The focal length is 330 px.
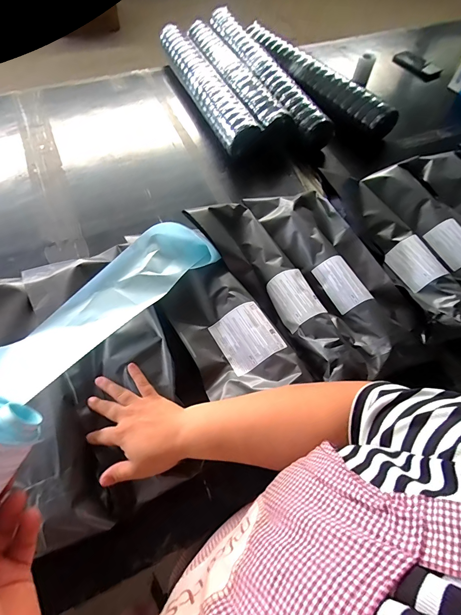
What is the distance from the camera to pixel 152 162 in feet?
2.69

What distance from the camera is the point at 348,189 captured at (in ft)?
2.24

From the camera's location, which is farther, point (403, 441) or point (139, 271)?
point (139, 271)

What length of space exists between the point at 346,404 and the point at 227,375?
8.95 inches

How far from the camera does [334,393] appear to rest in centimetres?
35.3

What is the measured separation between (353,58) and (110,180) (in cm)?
109.3

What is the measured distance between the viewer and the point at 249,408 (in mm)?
388

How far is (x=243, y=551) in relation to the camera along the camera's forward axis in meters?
0.25

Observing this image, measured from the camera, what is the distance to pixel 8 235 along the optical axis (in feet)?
2.24

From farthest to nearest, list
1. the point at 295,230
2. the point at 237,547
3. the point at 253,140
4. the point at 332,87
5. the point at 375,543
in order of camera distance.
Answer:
the point at 332,87 > the point at 253,140 > the point at 295,230 > the point at 237,547 > the point at 375,543

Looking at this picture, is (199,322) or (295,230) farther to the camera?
(295,230)

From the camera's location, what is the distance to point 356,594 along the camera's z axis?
0.18 meters

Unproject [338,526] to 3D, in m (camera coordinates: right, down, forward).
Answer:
(0.072, 0.145, 0.217)

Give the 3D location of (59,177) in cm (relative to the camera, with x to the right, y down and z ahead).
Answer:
(-40.6, -30.8, 77.7)

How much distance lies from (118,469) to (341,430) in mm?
273

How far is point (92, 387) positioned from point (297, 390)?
31.2 cm

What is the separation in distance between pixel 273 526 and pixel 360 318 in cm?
39.5

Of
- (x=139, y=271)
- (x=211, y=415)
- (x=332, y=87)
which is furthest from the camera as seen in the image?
(x=332, y=87)

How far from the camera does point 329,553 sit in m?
0.20

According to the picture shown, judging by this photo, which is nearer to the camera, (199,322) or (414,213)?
(199,322)

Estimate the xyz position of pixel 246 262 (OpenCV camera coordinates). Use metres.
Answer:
(0.029, -0.083, 0.603)

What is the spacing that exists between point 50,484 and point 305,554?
33.0 centimetres

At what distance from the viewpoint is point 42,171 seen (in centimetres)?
79.1
